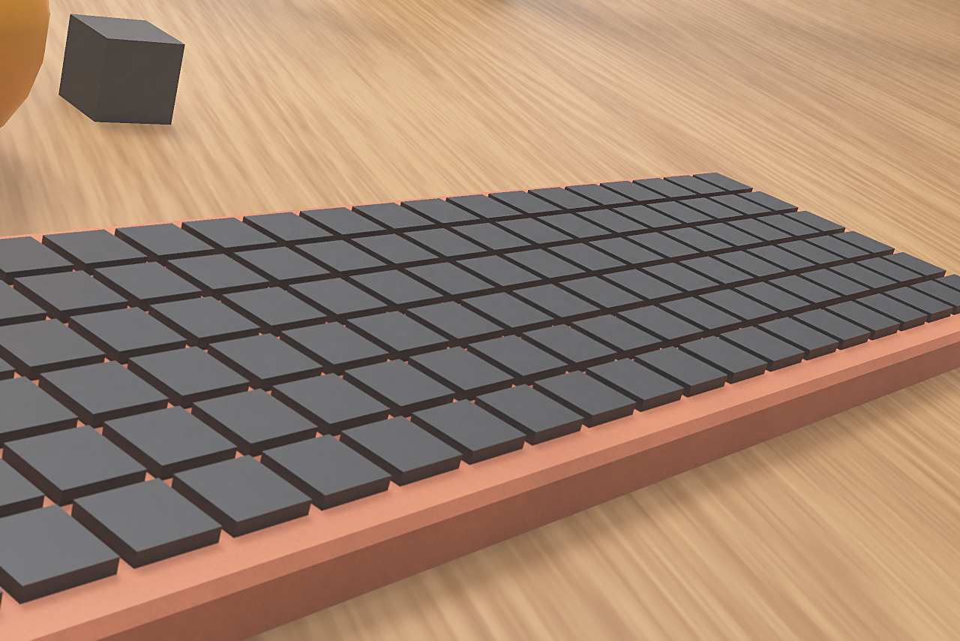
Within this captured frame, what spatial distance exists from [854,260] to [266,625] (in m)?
0.29

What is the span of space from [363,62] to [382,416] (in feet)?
1.26

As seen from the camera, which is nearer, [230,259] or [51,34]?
[230,259]

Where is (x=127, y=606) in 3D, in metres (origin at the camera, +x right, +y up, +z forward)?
(-0.049, -0.040, 0.205)

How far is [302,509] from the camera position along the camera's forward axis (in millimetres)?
239

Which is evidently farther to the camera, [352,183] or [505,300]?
[352,183]

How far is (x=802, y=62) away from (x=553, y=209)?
0.58m

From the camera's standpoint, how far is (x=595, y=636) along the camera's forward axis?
254 mm

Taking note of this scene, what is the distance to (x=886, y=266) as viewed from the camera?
467 mm

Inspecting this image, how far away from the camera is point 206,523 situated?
0.738 ft

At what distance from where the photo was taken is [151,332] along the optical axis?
284 millimetres

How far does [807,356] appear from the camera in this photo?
0.37 meters

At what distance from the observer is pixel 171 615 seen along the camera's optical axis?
210 millimetres

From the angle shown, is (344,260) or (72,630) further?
(344,260)

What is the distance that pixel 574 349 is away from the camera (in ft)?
1.09

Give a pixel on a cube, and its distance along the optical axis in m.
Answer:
[121,70], 0.459 m

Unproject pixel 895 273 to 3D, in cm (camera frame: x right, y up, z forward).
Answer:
(13.1, 1.5, 46.1)
